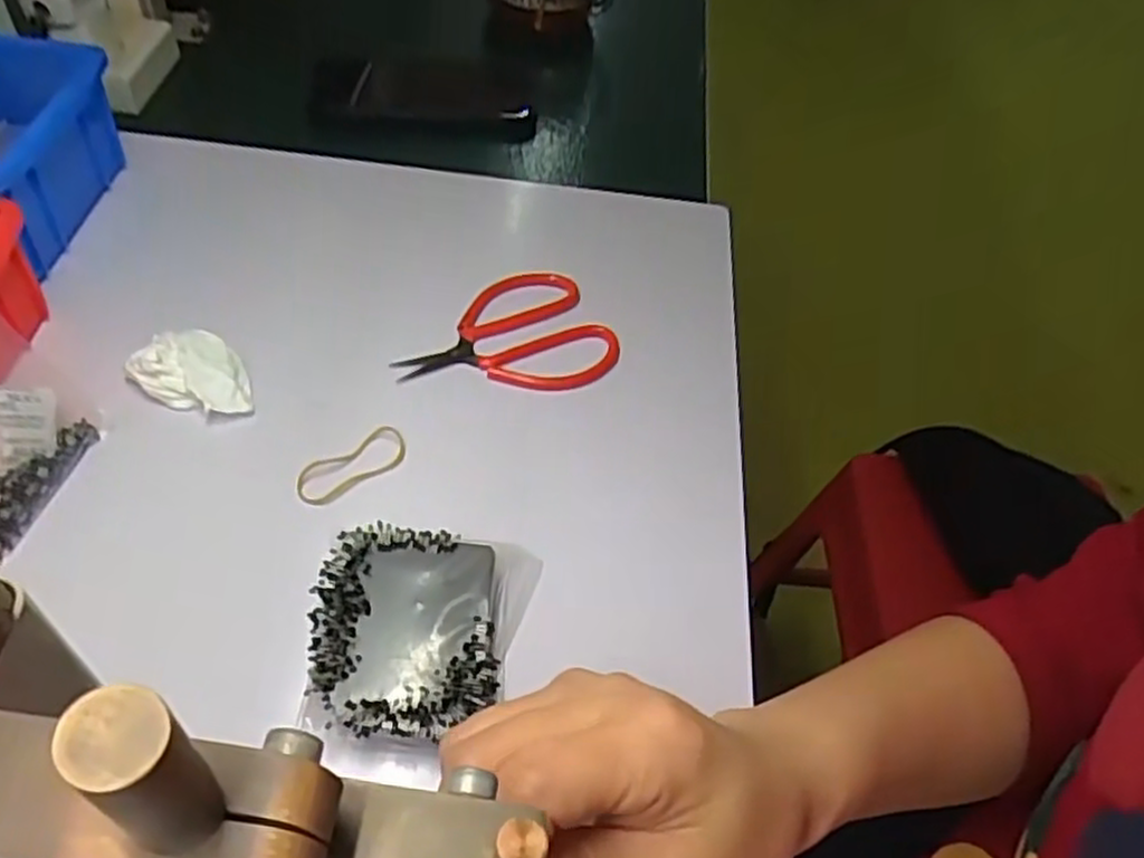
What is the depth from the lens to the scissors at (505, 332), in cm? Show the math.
Opposite edges: (396, 361), (604, 376)
Actual span across the view ≈ 10.9 cm
Span in pixels = √((604 − 396)² + (376 − 361)²) = 209 px
Focal length ≈ 830 px
Distance = focal length × actual span ÷ span in pixels = 830 × 10.9 ÷ 209 = 43.3 cm
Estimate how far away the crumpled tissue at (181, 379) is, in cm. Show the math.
Opposite edges: (124, 370), (251, 383)
Actual span across the view ≈ 6.1 cm
Span in pixels = √((251 − 124)² + (383 − 370)²) = 128 px
Distance = focal length × actual span ÷ span in pixels = 830 × 6.1 ÷ 128 = 39.6 cm
